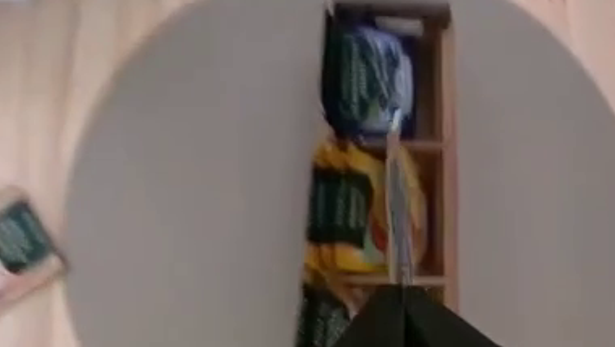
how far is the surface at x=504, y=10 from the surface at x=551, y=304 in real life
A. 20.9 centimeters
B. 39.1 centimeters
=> A.
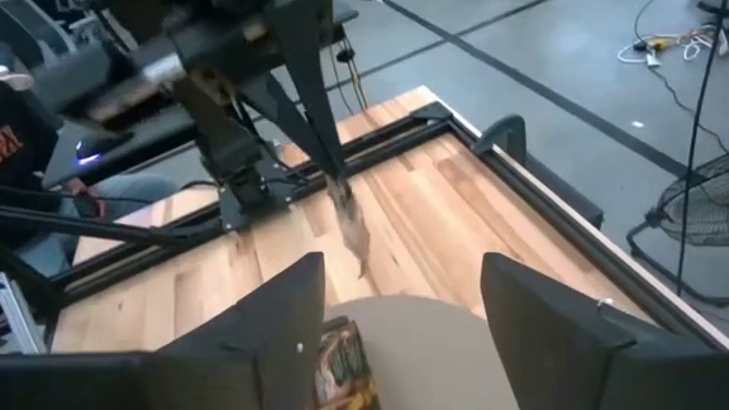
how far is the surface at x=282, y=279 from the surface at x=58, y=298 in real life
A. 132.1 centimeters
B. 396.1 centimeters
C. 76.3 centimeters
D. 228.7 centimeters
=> C.
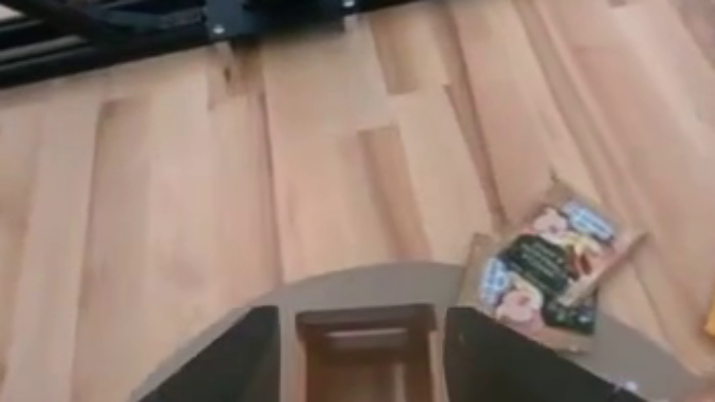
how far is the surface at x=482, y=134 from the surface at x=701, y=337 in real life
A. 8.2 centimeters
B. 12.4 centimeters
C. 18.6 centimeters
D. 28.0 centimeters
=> C.
